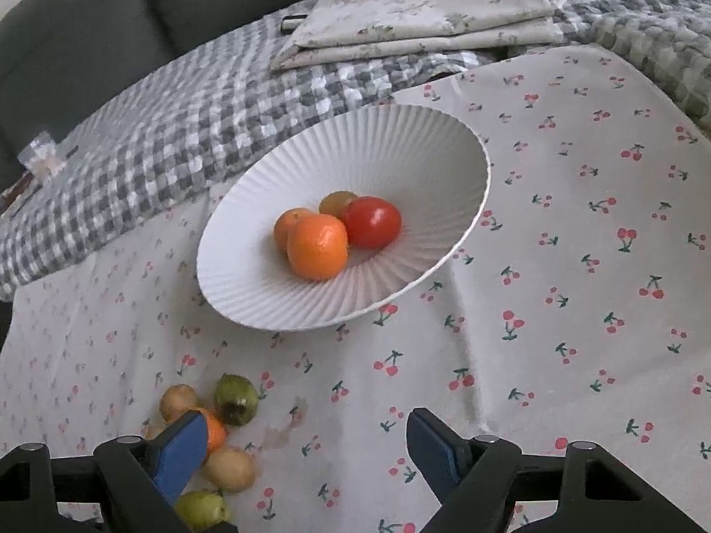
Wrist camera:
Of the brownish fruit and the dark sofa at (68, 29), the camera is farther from the dark sofa.
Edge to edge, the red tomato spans 38 millimetres.
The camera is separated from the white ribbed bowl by 304 millimetres.
